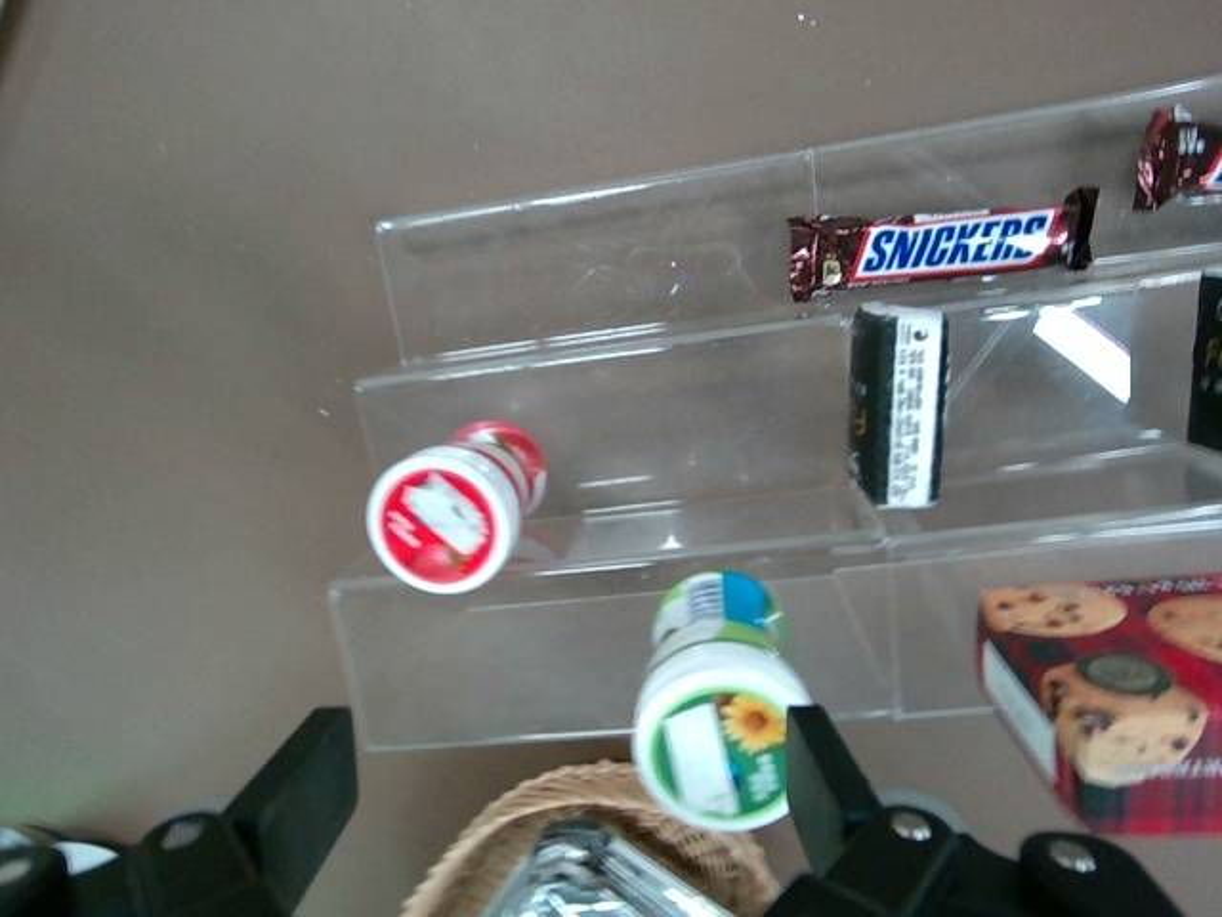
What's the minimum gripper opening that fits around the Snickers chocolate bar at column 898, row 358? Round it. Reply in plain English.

Something like 0.04 m.

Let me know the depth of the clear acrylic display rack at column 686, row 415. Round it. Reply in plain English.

0.35 m or so.

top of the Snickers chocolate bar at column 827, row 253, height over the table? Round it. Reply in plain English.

Its top is 0.05 m up.

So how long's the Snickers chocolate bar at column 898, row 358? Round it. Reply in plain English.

Looks like 0.08 m.

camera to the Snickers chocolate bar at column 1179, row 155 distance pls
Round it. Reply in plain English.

Depth: 0.33 m.

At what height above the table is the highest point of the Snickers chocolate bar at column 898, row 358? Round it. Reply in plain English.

Its top is 0.14 m up.

